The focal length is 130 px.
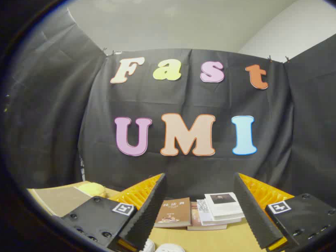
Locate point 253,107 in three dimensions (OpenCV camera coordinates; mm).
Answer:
(619, -162, 838)

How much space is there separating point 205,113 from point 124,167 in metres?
0.755

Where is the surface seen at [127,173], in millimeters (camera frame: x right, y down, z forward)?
(-322, 399, 919)

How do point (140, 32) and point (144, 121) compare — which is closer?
point (144, 121)

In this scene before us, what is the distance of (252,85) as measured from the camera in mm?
872

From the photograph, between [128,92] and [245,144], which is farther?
[128,92]

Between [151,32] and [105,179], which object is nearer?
[105,179]

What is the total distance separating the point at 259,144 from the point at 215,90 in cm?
56.1

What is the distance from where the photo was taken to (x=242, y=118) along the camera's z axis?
833mm

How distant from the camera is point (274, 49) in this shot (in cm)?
104.5

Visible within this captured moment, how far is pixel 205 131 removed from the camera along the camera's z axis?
87.6cm

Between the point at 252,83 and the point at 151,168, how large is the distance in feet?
3.528

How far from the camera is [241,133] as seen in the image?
0.813m

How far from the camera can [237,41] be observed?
199.8cm

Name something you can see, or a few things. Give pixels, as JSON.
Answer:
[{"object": "flat tan board", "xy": [57, 200]}, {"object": "tabletop", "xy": [225, 243]}]

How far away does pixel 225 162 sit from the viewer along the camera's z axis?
79.8cm

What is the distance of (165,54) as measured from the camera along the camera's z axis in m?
1.122

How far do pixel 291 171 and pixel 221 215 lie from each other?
738 millimetres
